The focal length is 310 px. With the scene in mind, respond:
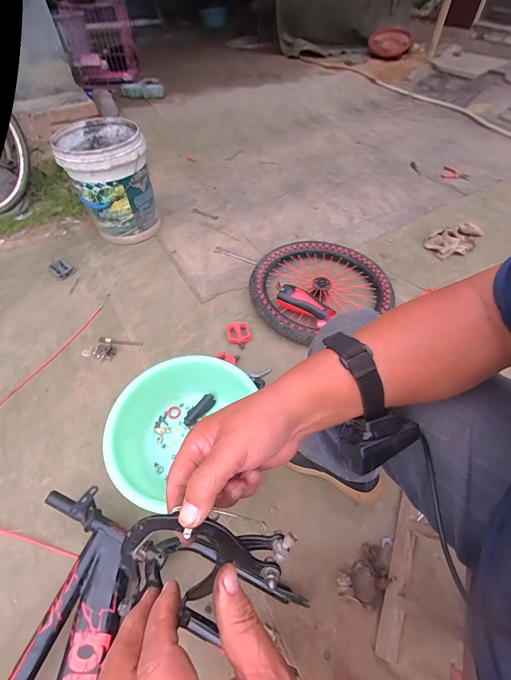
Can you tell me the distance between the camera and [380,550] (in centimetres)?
64.6

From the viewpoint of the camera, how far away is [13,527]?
0.665m

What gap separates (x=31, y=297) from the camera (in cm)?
108.5

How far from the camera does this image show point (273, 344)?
98.0 cm

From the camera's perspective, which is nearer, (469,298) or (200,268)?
(469,298)

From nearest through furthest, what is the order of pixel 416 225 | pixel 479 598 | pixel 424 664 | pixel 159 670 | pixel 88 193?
pixel 159 670 < pixel 479 598 < pixel 424 664 < pixel 88 193 < pixel 416 225

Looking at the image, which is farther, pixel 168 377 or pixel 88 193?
pixel 88 193

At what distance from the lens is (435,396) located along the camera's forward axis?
0.911 feet

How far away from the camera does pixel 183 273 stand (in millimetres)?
1183

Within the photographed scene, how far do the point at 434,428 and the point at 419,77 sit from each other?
2.159 metres

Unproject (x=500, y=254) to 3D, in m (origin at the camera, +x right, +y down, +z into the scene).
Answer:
(0.911, -0.317, 1.140)

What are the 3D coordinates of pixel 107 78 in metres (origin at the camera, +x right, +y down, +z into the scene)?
(-1.026, -1.813, 2.127)

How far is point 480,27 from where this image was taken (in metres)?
1.368

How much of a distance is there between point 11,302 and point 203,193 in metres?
0.959

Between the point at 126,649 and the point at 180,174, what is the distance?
1.912m

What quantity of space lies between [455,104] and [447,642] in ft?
7.215

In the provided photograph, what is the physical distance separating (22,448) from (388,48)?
2966 mm

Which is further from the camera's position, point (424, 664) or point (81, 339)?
point (81, 339)

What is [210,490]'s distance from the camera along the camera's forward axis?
0.213m

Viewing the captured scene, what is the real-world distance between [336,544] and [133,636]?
0.602 meters

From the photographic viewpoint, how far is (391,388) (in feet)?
0.877

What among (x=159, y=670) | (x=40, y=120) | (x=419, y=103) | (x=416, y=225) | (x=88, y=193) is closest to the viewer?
(x=159, y=670)

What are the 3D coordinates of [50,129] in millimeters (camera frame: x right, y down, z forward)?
(-1004, -1033, 1504)
